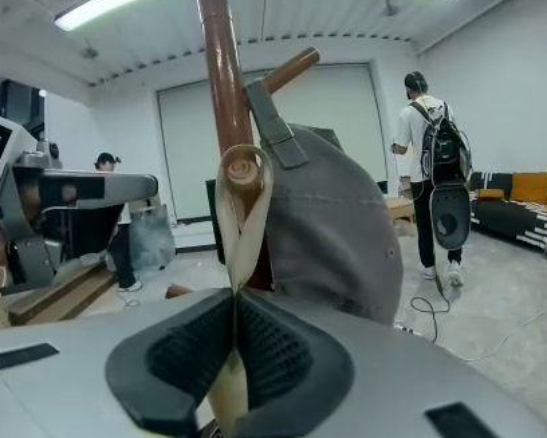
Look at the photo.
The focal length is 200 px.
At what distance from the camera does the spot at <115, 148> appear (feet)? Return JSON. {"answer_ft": 9.3}
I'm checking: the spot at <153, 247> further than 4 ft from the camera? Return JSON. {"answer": true}
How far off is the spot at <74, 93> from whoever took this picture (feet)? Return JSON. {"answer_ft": 6.8}
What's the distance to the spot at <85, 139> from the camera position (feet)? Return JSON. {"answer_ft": 8.6}
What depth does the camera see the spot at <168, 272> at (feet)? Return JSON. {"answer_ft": 9.3}
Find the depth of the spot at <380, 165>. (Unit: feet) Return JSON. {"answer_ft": 12.1}
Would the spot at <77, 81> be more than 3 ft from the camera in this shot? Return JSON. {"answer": true}
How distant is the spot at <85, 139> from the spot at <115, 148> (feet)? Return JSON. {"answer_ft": 2.4}
